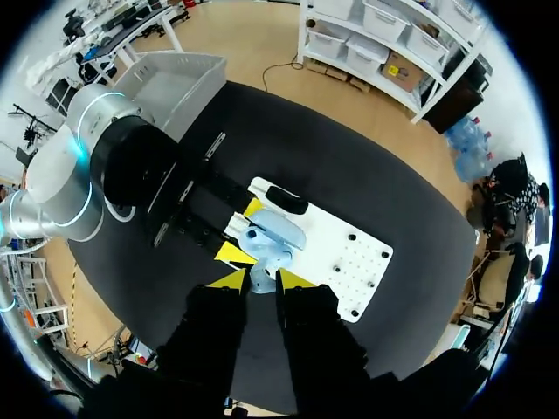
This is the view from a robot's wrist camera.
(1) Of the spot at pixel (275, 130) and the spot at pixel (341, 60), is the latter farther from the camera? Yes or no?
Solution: yes
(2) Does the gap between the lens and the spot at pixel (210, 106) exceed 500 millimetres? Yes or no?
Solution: no
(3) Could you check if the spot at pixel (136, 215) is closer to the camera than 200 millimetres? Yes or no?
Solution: no
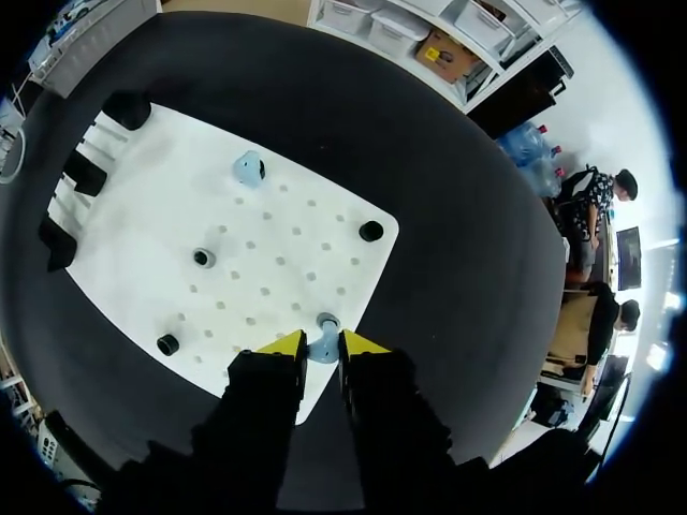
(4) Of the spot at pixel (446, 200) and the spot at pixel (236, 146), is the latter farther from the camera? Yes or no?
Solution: no
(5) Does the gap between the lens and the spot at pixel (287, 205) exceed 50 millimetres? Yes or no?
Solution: yes
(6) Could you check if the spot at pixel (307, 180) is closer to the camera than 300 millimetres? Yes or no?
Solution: yes
